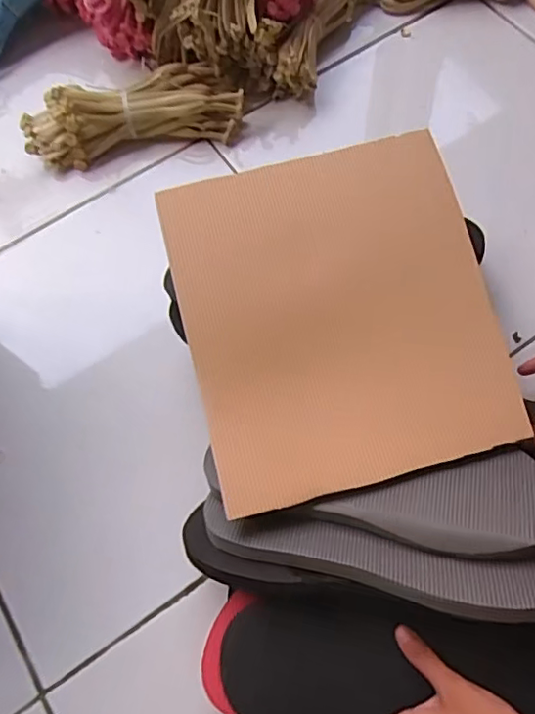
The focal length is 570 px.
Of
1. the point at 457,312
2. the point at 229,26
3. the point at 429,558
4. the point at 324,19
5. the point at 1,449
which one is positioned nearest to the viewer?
the point at 429,558

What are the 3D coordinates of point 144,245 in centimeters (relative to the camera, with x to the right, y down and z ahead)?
(-13.5, -12.1, 62.4)

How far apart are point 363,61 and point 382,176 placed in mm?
301

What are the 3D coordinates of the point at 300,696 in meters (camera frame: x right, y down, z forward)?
(0.023, 0.238, 0.407)

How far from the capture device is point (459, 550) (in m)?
0.39

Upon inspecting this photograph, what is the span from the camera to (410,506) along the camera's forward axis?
15.98 inches

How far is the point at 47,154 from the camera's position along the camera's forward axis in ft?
2.03

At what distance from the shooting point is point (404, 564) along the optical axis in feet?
1.26

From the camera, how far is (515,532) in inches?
15.16

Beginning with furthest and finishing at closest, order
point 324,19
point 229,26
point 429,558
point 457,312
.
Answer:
point 324,19, point 229,26, point 457,312, point 429,558

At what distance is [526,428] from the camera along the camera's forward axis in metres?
0.43

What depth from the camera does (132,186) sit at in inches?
24.78

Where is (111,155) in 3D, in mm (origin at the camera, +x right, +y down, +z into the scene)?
(-174, -225, 635)

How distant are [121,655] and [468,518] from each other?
0.29 metres

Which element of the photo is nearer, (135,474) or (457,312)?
(457,312)

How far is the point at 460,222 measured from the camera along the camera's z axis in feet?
1.52

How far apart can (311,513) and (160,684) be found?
18.4 centimetres

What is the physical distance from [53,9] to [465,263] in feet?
1.96

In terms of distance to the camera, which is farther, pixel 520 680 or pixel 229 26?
pixel 229 26

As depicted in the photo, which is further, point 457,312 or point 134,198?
point 134,198

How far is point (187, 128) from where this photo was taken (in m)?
0.63

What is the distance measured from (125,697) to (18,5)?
729 millimetres

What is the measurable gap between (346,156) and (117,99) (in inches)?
11.56
